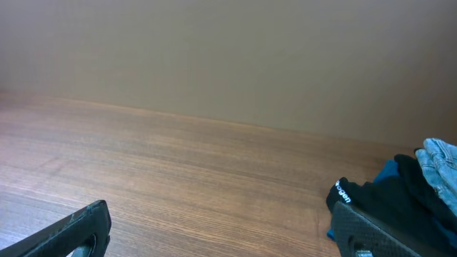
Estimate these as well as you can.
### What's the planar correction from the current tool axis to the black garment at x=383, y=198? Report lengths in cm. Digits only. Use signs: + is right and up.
(+24.4, -18.0)

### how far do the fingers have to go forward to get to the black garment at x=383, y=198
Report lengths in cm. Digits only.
21.1

